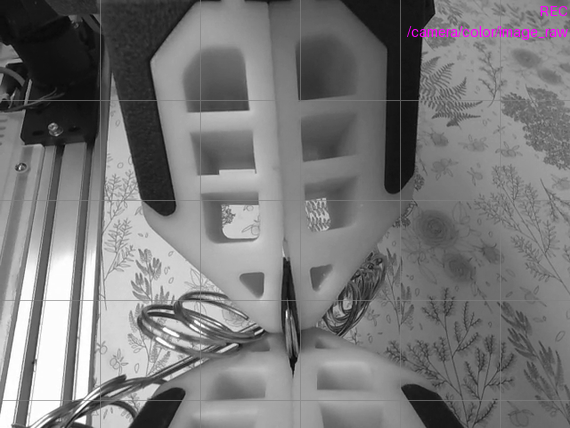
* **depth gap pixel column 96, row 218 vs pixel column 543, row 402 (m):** 0.058
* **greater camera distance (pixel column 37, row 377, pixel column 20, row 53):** pixel column 20, row 53
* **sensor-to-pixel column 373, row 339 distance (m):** 0.280
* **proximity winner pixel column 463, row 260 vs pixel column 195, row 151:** pixel column 195, row 151
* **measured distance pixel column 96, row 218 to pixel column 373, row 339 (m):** 0.269
